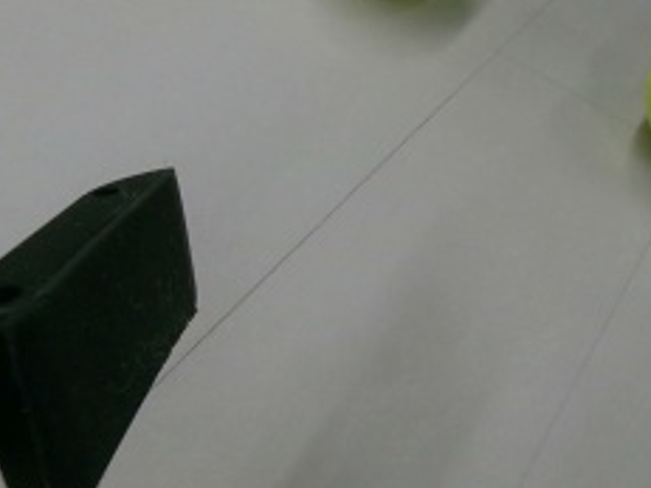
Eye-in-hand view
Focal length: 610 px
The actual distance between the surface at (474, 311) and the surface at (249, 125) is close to 10.3 cm.
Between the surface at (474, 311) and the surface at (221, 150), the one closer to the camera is the surface at (474, 311).
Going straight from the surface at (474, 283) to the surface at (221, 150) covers 9.6 cm.
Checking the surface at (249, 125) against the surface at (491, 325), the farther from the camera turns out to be the surface at (249, 125).
